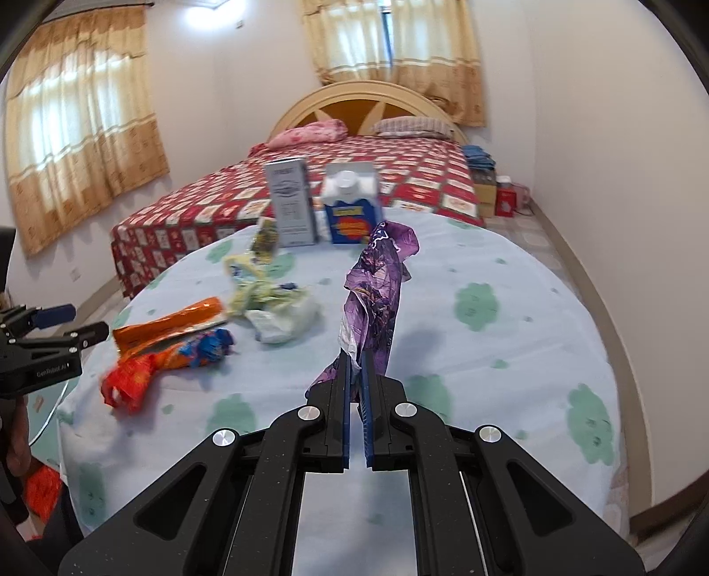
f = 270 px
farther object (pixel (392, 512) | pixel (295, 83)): Pixel (295, 83).
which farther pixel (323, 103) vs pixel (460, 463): Pixel (323, 103).
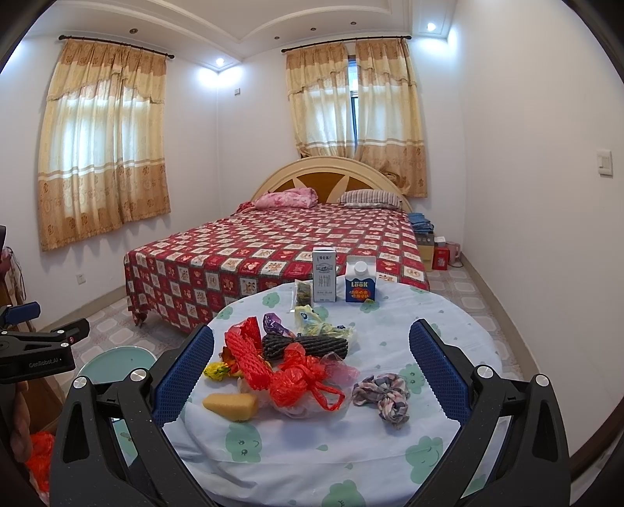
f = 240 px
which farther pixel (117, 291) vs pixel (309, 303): Pixel (117, 291).
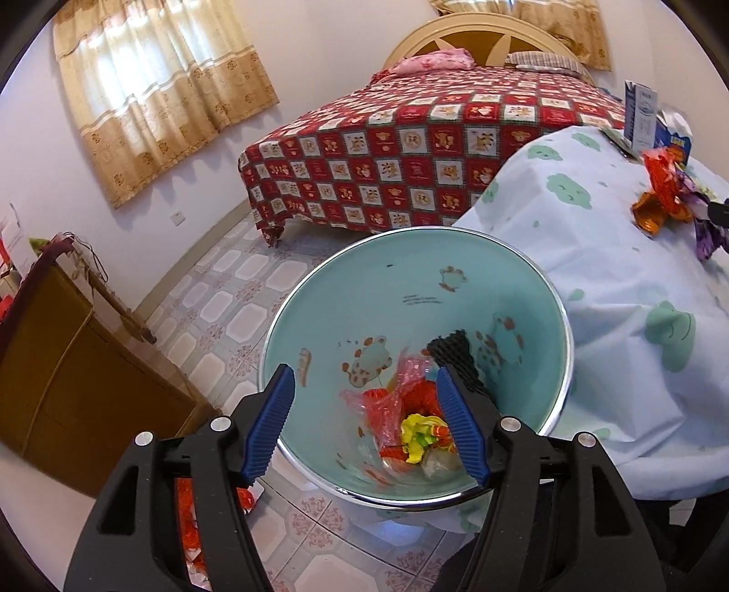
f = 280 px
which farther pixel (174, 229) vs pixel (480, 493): Pixel (174, 229).
